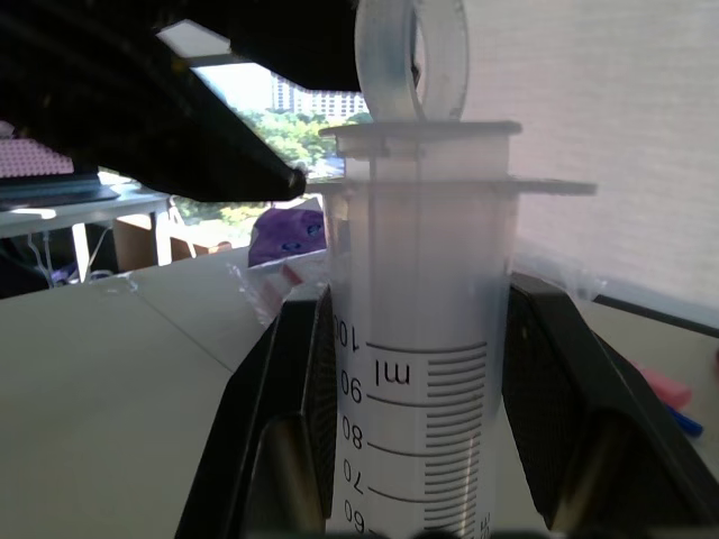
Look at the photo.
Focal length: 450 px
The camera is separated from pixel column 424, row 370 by 3.1 inches.
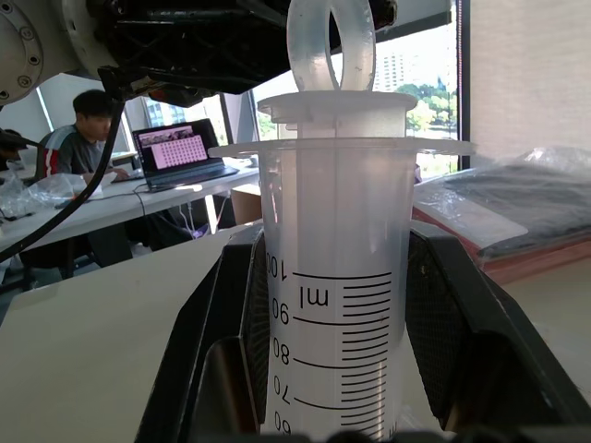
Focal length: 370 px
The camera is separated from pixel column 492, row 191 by 18.1 inches.
